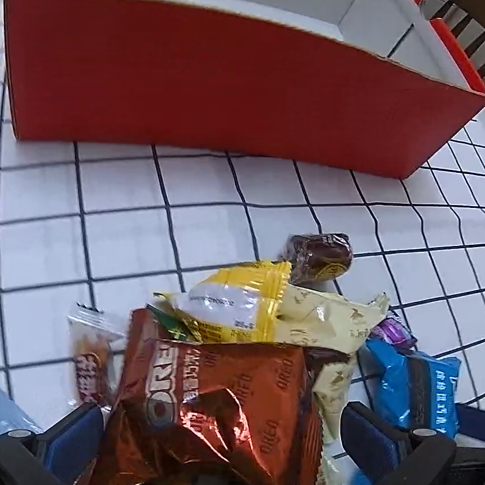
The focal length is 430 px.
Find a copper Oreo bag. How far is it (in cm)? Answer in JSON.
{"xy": [231, 409], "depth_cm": 13.2}
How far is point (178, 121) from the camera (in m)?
0.234
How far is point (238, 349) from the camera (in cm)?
14.5
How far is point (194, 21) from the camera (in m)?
0.161
